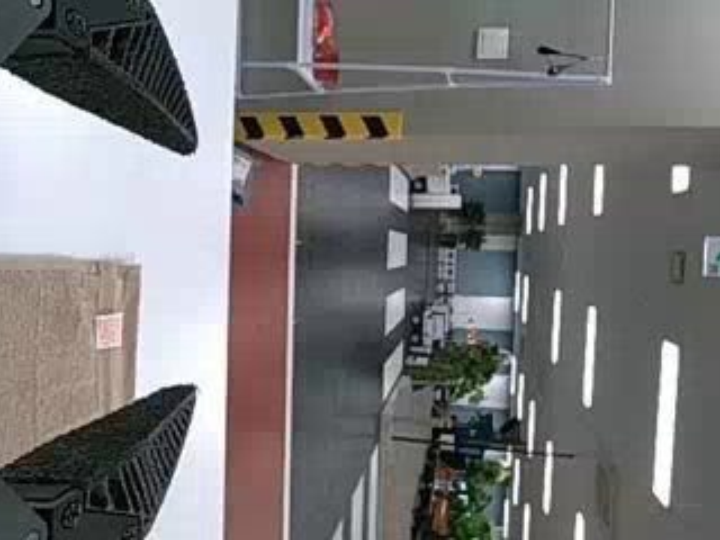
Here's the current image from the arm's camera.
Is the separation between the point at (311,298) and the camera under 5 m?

yep

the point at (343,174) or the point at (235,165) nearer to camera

the point at (235,165)

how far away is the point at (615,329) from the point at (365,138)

around 4.13 m

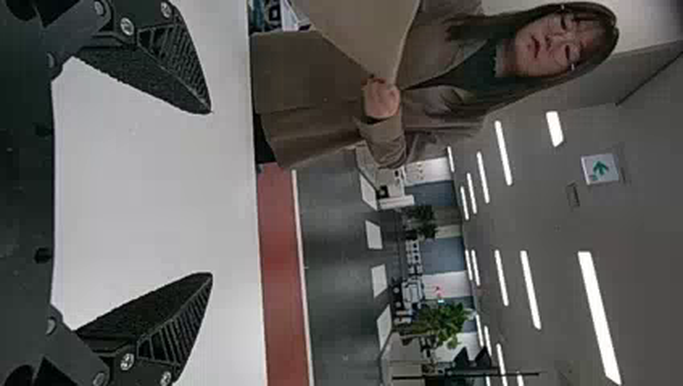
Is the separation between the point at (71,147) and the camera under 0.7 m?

yep

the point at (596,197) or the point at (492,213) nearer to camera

the point at (596,197)

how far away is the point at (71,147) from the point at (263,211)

around 2.25 m

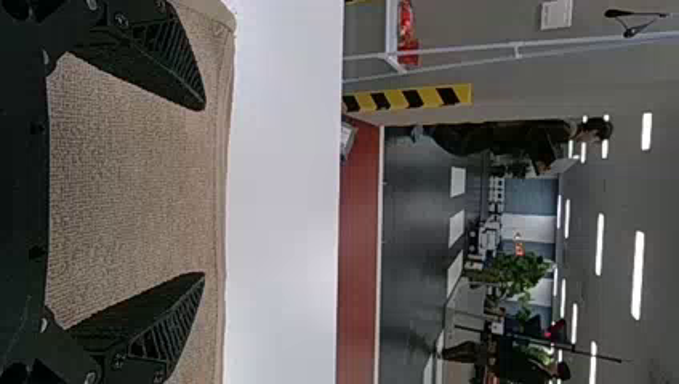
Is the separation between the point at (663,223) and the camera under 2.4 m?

nope

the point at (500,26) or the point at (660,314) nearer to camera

the point at (500,26)

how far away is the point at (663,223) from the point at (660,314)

around 1.11 m

